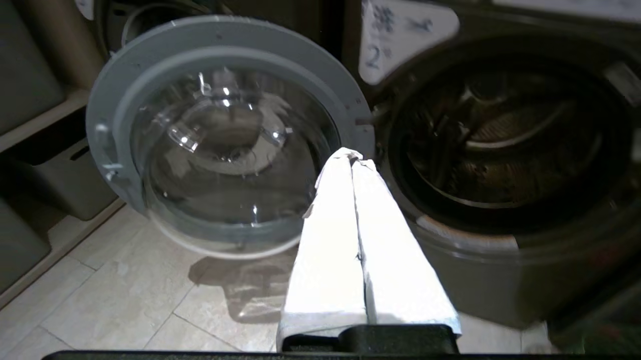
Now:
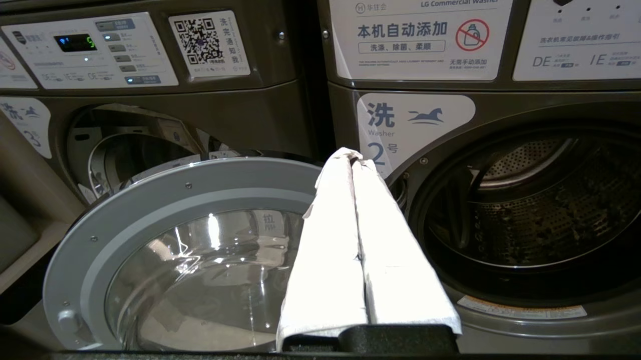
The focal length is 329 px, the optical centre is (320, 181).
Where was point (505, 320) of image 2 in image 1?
[452, 243]
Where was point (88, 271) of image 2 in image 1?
[125, 94]
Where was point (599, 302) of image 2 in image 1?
[528, 234]
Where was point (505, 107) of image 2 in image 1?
[481, 26]
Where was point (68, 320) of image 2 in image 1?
[102, 134]
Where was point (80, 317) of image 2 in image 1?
[111, 135]
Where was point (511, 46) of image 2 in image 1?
out of view
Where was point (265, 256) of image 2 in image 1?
[265, 117]
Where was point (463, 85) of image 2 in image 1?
[453, 0]
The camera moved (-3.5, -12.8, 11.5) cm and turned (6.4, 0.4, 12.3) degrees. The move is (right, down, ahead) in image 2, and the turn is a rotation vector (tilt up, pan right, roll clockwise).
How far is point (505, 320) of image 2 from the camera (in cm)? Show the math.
Same point in image 1: (452, 243)
Lens distortion: small
With the camera's turn undone = (452, 243) rotated by (-6.4, -0.4, -12.3) degrees = (467, 251)
Disparity in y = 251 - 320 = -69 px
Pixels from centre = 251 - 181 = 70 px
Depth = (focal length · move down - pixels from centre · move ahead) / disparity = (329 · (-12.8) - 70 · 11.5) / (-69) = (-4211.2 - 805) / (-69) = -5016.2 / (-69) = 72.7 cm
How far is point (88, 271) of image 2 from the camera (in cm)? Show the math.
Same point in image 1: (125, 94)
Lens distortion: small
With the camera's turn undone = (125, 94) rotated by (-6.4, -0.4, -12.3) degrees = (115, 175)
Disparity in y = 175 - 271 = -96 px
Pixels from centre = 175 - 181 = -6 px
Depth = (focal length · move down - pixels from centre · move ahead) / disparity = (329 · (-12.8) - (-6) · 11.5) / (-96) = (-4211.2 - (-69)) / (-96) = -4142.2 / (-96) = 43.1 cm
